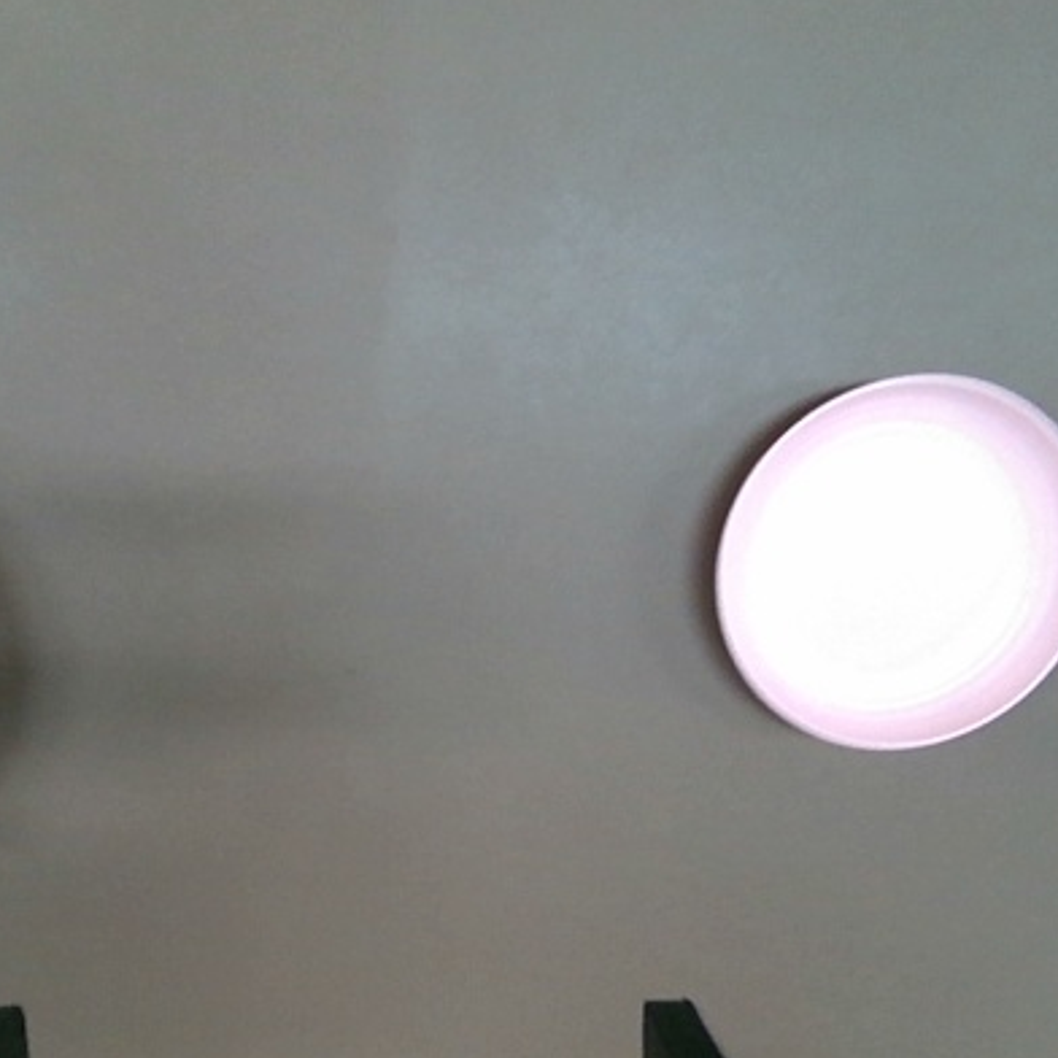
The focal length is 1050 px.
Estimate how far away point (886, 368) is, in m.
0.541
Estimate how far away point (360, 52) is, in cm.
51.2
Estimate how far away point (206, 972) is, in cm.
63.2
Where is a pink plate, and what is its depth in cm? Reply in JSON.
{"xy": [913, 541], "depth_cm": 55.5}
